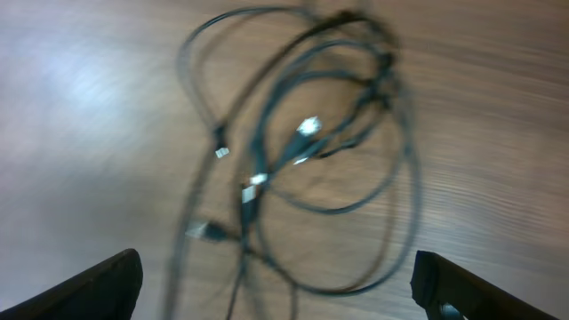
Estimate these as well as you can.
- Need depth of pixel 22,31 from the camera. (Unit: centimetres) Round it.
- approx. 25 cm
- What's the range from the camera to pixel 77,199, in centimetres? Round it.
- approx. 25 cm
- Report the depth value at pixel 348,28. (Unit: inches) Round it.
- approx. 10 in
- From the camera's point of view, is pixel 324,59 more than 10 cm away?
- yes
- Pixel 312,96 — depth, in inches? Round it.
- approx. 10 in
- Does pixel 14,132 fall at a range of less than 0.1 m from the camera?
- no
